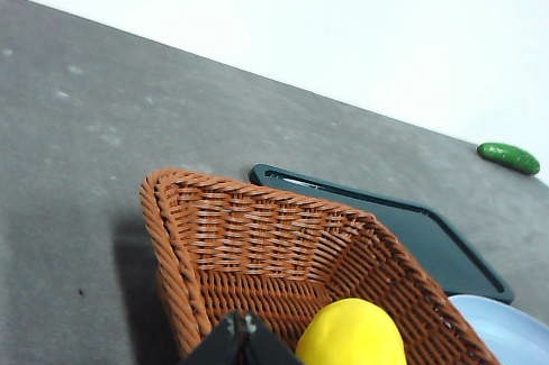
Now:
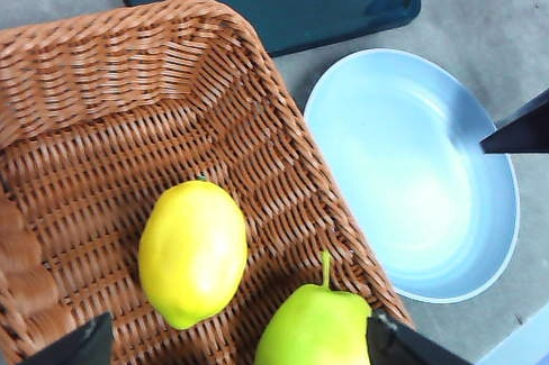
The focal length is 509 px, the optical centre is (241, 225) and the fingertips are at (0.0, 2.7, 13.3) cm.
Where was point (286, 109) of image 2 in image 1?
[428, 281]
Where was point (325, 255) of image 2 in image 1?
out of view
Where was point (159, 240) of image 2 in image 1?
[327, 327]
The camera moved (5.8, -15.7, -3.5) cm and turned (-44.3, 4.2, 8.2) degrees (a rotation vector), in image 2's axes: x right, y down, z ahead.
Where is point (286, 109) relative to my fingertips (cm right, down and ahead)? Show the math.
Match in image 1: (428, 281)
Lens distortion: small
Without the rotation = (428, 281) rotated by (44.3, -4.2, -8.2) degrees = (405, -203)
Disparity in y = -203 - 109 = -312 px
Pixels from centre = -203 - 225 = -428 px
Depth = (focal length * move down - pixels from centre * move ahead) / disparity = (509 * (-15.7) - (-428) * (-3.5)) / (-312) = (-7991.3 - 1498) / (-312) = -9489.3 / (-312) = 30.4 cm
Right of the camera = (x - centre x) * depth / focal length = (286 - 241) * 30.4 / 509 = 2.7 cm
Down from the camera = (y - centre y) * depth / focal length = (109 - 225) * 30.4 / 509 = -6.9 cm
Offset = (right, down, depth) - fingertips = (2.7, -6.9, 30.4) - (0.0, 2.7, 13.3) = (2.7, -9.6, 17.1) cm
Is that point where the fingertips would close? no
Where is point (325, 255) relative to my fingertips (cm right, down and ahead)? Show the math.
Match in image 1: out of view, so can't triangulate
Depth by eye ~ 28.9 cm
Right of the camera = (x - centre x) * depth / focal length = (325 - 241) * 28.9 / 509 = 4.8 cm
Down from the camera = (y - centre y) * depth / focal length = (255 - 225) * 28.9 / 509 = 1.7 cm
Offset = (right, down, depth) - fingertips = (4.8, 1.7, 28.9) - (0.0, 2.7, 13.3) = (4.8, -1.0, 15.6) cm
Is that point where the fingertips would close? no
